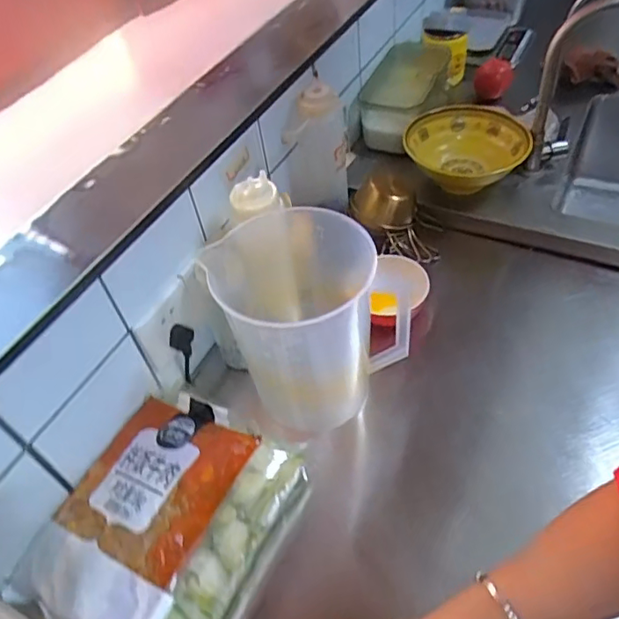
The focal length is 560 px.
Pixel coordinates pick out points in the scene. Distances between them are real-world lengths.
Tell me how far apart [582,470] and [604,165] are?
726mm

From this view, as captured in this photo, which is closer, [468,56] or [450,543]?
[450,543]

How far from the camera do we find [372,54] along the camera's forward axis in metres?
0.948

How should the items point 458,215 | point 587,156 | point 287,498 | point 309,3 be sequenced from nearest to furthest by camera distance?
point 287,498 < point 458,215 < point 309,3 < point 587,156

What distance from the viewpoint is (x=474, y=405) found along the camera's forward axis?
2.206 ft

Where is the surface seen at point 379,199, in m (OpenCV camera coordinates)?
(0.101, -0.160, 0.809)

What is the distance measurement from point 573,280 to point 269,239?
444 millimetres

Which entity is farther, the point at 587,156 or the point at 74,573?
the point at 587,156

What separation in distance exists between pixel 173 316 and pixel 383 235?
33.6cm

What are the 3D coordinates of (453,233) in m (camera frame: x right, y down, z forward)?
(0.220, -0.116, 0.852)

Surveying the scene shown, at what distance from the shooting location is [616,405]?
65.0cm

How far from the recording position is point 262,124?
2.381 ft

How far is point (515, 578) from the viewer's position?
0.402m

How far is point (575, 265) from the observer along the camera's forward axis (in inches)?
31.28

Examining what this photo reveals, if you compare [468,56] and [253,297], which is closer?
[253,297]

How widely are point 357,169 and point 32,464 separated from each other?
2.159 feet

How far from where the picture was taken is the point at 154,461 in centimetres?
57.5

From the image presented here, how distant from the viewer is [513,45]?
1.146m

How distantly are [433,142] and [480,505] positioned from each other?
555 millimetres

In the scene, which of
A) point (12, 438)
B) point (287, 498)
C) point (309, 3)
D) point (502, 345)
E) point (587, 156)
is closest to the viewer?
point (12, 438)

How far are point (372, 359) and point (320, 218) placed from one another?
17.2cm

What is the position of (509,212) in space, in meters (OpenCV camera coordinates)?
(0.327, -0.159, 0.913)

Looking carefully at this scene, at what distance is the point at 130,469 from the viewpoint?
0.578 m
